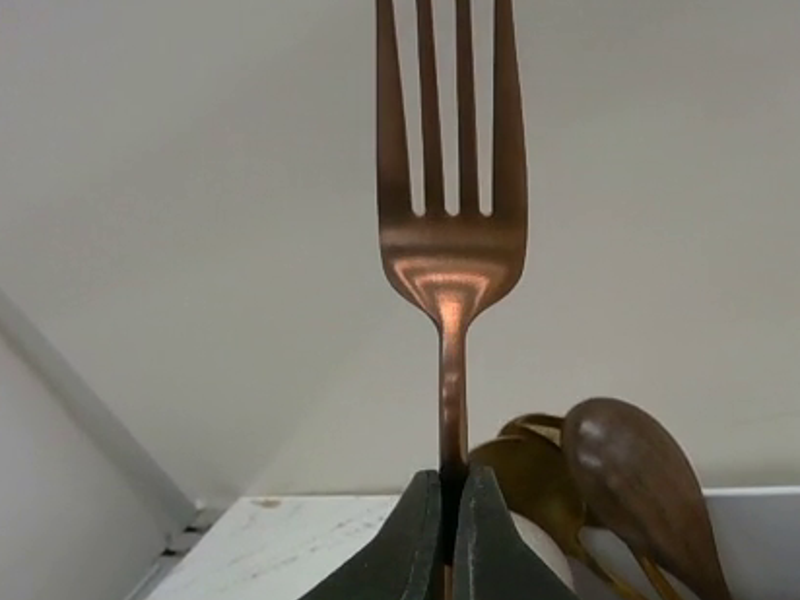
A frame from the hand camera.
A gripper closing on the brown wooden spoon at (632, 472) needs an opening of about 1.0 inches.
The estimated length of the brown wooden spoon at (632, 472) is 2.7 inches.
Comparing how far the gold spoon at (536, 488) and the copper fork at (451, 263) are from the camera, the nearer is the copper fork.
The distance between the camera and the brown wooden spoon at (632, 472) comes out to 8.1 inches.
